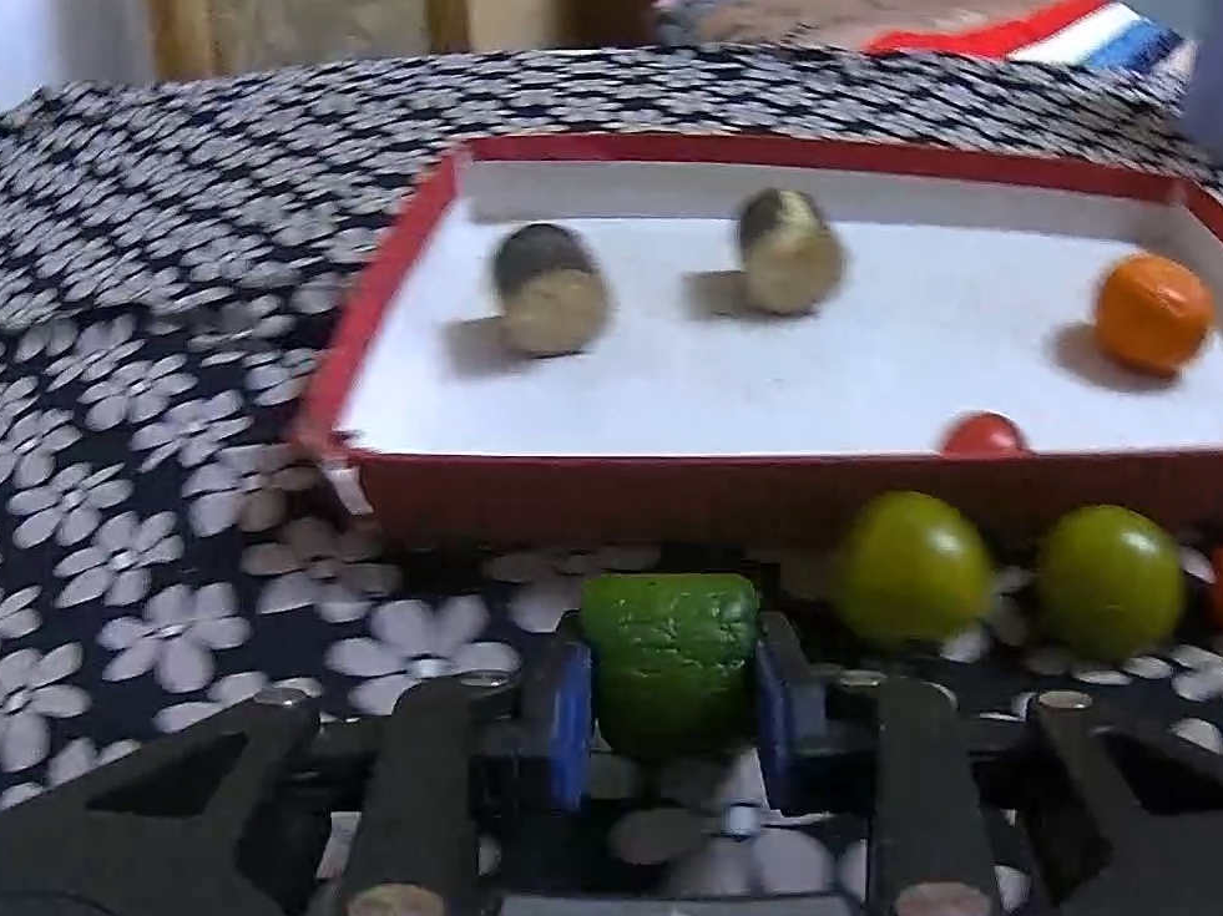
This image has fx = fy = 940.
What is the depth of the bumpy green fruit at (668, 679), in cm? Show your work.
True span ≈ 2.9 cm
Opposite edges: (668, 573), (668, 759)
Span in pixels = 759 - 573 = 186 px
Distance from the camera = focal length * true span / span in pixels = 940 * 2.9 / 186 = 14.7 cm
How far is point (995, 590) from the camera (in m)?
0.215
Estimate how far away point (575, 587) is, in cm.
21.4
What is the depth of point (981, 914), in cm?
5.8
